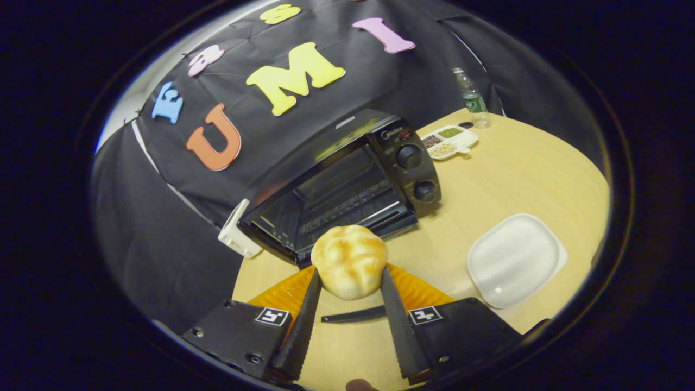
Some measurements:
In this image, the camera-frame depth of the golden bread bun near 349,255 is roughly 13cm.
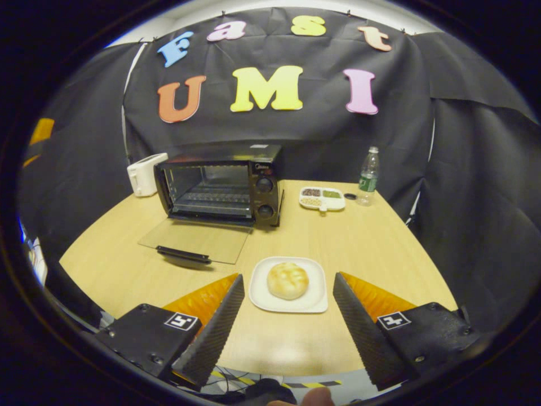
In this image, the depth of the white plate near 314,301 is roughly 26cm.
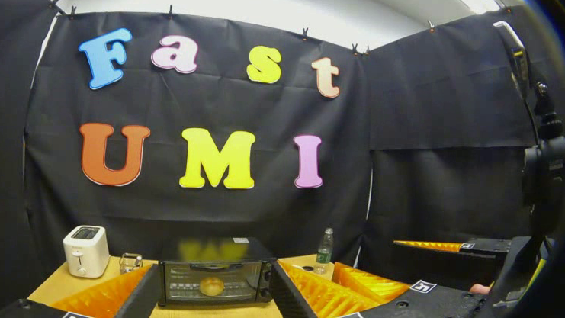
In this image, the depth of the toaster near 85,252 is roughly 51cm.
